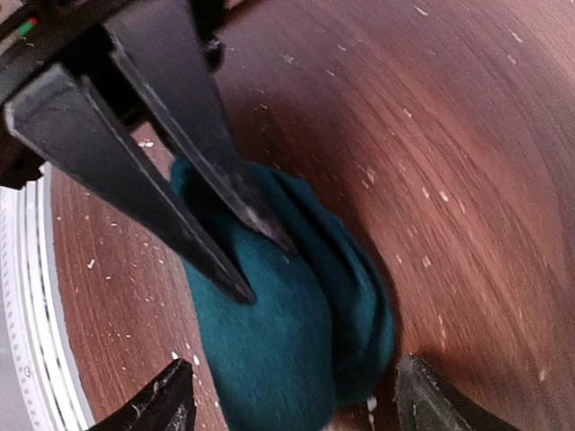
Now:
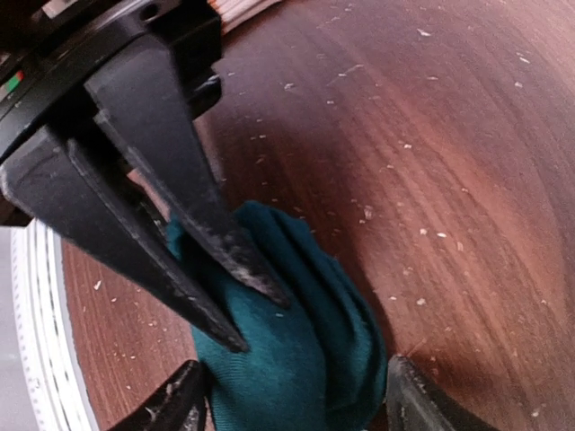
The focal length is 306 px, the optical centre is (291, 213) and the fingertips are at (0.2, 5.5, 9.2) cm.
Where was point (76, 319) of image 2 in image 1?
[68, 301]
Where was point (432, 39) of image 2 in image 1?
[430, 17]
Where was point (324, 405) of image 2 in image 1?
[331, 362]
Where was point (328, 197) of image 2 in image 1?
[331, 162]
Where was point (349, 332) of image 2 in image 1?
[354, 285]
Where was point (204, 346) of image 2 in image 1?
[206, 305]
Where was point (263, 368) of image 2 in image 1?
[270, 319]
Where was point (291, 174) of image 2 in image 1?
[294, 141]
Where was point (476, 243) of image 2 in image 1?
[478, 205]
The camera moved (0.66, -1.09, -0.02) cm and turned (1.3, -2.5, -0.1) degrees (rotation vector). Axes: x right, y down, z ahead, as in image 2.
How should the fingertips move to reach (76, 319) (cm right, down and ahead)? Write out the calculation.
Match in image 1: (68, 301)
Lens distortion: too large to triangulate
Estimated depth ~ 17.3 cm
Right of the camera ~ -15.4 cm
Down from the camera ~ 7.6 cm
From the fingertips = (right, down, depth) - fingertips = (-15.4, 7.6, 17.3) - (0.2, 5.5, 9.2) = (-15.6, 2.1, 8.1) cm
Between the fingers? no
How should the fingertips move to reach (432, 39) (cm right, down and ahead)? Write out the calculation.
Match in image 1: (430, 17)
Lens distortion: too large to triangulate
Estimated depth ~ 11.3 cm
Right of the camera ~ 6.4 cm
Down from the camera ~ -7.9 cm
From the fingertips = (right, down, depth) - fingertips = (6.4, -7.9, 11.3) - (0.2, 5.5, 9.2) = (6.2, -13.4, 2.1) cm
Between the fingers? no
